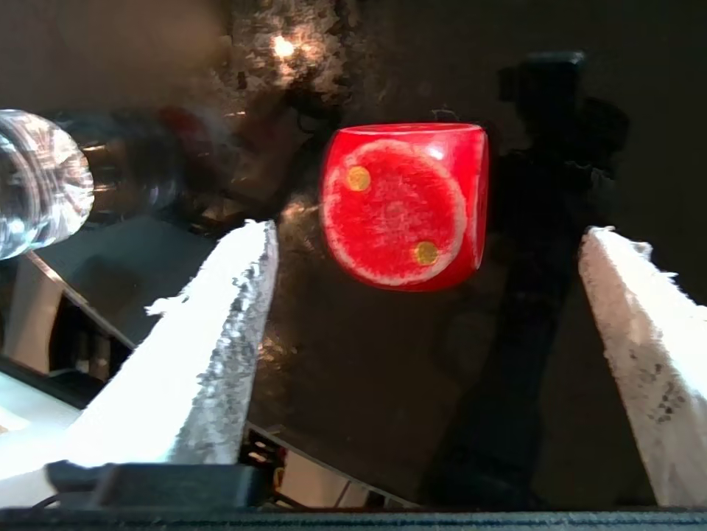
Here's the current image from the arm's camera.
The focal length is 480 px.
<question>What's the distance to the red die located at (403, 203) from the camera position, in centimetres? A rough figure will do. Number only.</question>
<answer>14</answer>
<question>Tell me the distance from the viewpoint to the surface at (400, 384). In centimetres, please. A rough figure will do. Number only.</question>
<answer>22</answer>
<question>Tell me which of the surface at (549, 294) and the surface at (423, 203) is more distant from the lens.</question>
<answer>surface at (549, 294)</answer>
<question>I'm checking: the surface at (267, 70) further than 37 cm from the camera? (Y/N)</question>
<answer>N.</answer>
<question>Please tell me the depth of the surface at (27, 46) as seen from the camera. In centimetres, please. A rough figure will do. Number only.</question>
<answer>25</answer>
